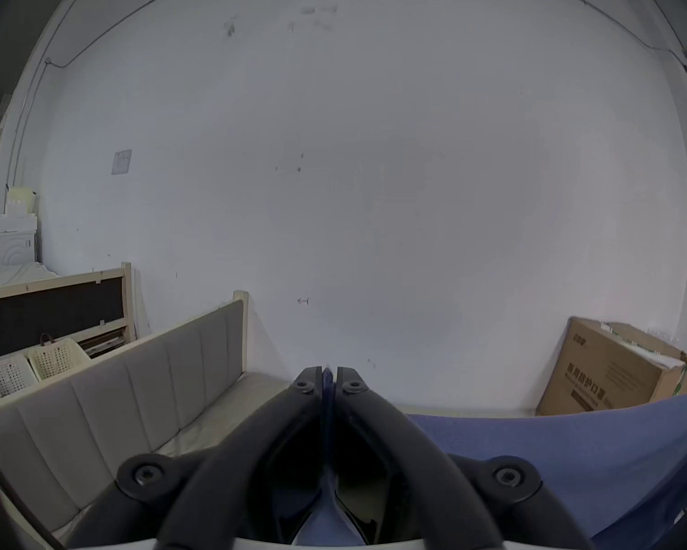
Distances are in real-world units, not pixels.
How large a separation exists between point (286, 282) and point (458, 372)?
84.2cm

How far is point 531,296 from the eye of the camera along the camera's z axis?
92.0cm

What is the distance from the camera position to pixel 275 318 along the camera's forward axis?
1.106 metres

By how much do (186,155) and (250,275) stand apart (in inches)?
28.41

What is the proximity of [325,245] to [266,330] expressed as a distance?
1.554ft

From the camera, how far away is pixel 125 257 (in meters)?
1.216

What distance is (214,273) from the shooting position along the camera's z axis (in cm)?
111.7

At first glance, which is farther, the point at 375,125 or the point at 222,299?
the point at 222,299

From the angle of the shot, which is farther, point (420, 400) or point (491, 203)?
point (420, 400)

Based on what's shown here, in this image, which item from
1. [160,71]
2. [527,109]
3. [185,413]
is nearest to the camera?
[185,413]

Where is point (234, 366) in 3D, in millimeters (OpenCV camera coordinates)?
(-467, 401, 1008)

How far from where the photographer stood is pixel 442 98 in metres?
0.853

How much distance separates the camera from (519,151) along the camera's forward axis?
0.832 meters

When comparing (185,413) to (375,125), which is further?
(375,125)

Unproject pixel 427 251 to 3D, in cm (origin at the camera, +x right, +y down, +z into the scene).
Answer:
(32.9, -8.8, 96.7)

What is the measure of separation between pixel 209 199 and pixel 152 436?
3.298 feet

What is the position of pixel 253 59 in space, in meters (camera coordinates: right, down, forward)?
(-0.441, -1.071, 0.928)

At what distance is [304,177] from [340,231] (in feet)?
0.888

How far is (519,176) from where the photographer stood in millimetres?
851

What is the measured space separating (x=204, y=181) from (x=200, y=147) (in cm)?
18.6

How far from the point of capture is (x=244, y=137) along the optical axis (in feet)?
3.282

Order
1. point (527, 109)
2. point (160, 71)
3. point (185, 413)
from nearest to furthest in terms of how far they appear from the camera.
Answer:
1. point (185, 413)
2. point (527, 109)
3. point (160, 71)

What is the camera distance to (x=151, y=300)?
1217 mm
